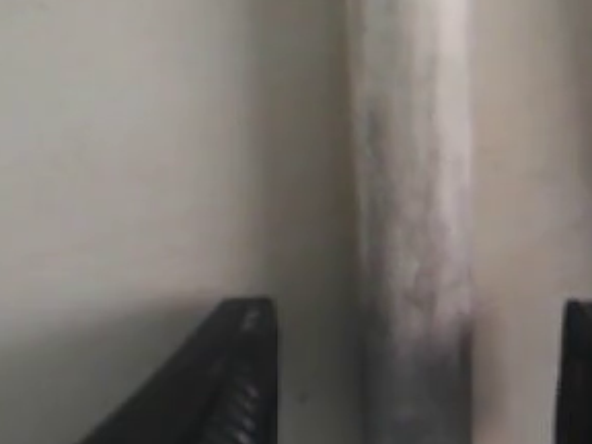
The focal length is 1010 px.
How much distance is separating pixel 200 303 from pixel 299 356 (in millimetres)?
14

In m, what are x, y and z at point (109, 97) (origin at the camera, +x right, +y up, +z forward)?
(-0.021, 0.014, 0.118)

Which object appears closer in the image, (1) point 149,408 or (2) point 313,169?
(1) point 149,408

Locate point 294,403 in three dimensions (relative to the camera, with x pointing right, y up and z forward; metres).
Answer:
(0.000, -0.023, 0.134)

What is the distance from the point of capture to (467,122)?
0.120 m

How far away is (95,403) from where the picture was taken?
13.3 cm

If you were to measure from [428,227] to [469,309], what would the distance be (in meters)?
0.012

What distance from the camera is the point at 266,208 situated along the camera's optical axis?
12.4 centimetres

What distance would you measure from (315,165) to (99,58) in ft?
0.090

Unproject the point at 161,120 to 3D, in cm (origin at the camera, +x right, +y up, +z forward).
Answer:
(-1.6, 1.2, 12.0)

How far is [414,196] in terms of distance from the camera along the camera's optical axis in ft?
0.402

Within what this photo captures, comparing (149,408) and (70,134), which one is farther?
(70,134)

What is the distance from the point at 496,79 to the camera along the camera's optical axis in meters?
0.119

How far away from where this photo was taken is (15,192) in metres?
0.122

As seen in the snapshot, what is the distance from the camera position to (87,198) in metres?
0.123

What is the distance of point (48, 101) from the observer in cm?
11.8

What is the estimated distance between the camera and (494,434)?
0.448 feet

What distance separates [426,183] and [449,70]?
0.56 inches

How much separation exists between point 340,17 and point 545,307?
4.6 centimetres
